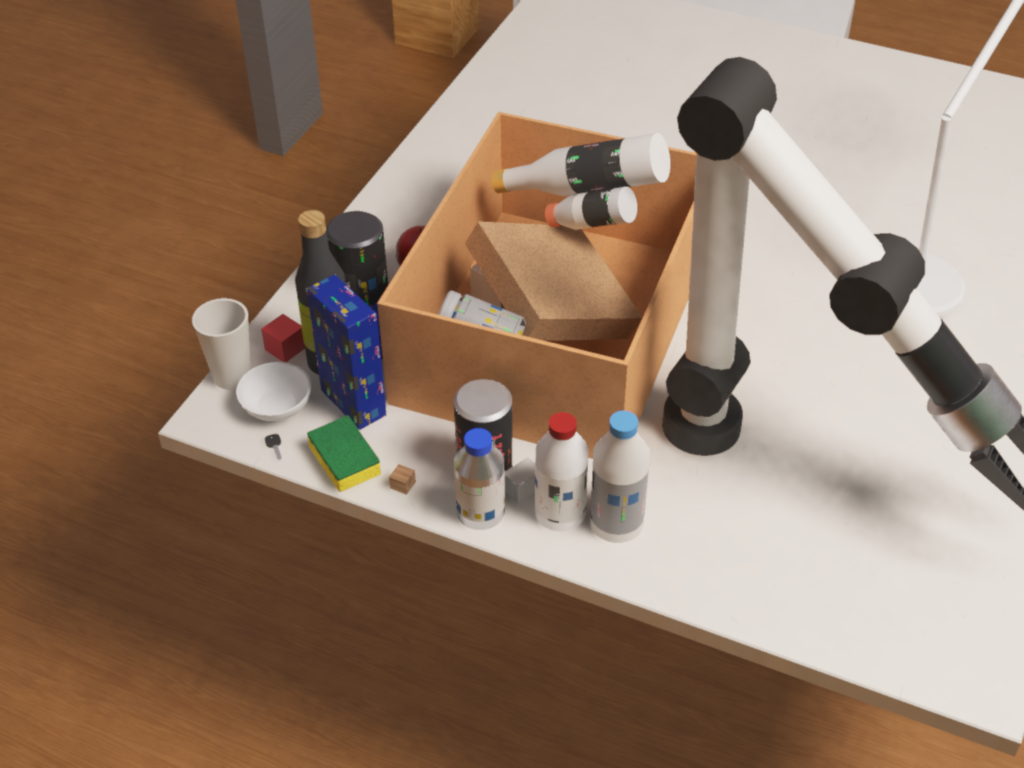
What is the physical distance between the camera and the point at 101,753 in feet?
6.98

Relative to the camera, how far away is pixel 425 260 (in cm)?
177.6

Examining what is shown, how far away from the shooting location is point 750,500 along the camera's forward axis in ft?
5.51

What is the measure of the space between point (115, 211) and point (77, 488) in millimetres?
754

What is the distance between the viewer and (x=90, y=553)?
2.39 meters

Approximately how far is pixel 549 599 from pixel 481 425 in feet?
2.53

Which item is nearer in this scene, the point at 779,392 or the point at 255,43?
the point at 779,392

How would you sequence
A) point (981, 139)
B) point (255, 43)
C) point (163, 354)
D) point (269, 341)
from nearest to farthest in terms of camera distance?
1. point (269, 341)
2. point (981, 139)
3. point (163, 354)
4. point (255, 43)

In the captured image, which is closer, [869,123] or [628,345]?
[628,345]

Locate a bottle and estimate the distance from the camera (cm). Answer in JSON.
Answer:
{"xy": [561, 475], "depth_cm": 157.8}

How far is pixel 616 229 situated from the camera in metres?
1.99

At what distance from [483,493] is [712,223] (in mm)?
388

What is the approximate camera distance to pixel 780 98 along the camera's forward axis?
7.341 ft

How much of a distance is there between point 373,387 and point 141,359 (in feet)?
3.64

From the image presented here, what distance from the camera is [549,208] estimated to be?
1842mm

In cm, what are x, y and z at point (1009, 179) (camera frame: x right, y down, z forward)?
(71.9, -29.6, 209.3)

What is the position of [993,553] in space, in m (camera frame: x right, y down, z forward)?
(0.540, 0.190, 1.623)

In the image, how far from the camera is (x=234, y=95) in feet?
10.81
